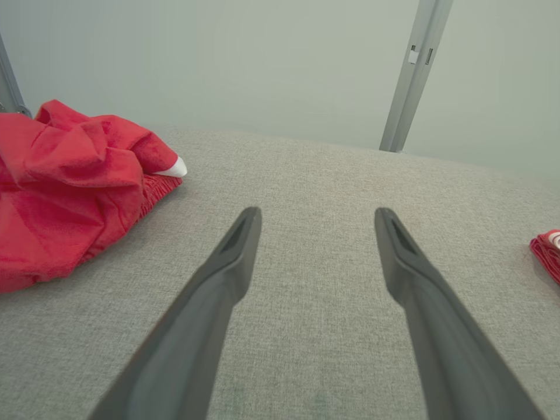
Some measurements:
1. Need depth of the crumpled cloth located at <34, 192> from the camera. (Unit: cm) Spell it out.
eighteen centimetres
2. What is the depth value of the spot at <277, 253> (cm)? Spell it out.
twenty-four centimetres
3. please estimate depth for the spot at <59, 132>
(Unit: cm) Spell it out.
twenty centimetres
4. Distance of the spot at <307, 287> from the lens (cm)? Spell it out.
twenty-two centimetres
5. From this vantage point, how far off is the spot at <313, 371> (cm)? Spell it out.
seventeen centimetres
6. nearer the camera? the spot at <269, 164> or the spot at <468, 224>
the spot at <468, 224>
